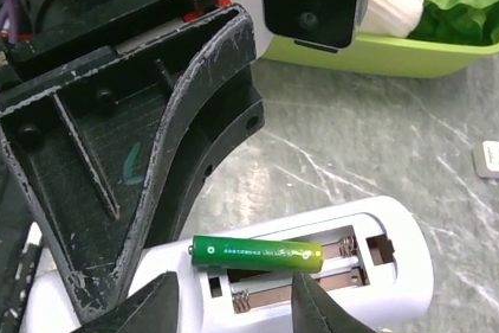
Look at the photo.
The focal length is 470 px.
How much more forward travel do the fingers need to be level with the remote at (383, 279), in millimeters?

7 millimeters.

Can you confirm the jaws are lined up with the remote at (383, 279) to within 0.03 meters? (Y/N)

N.

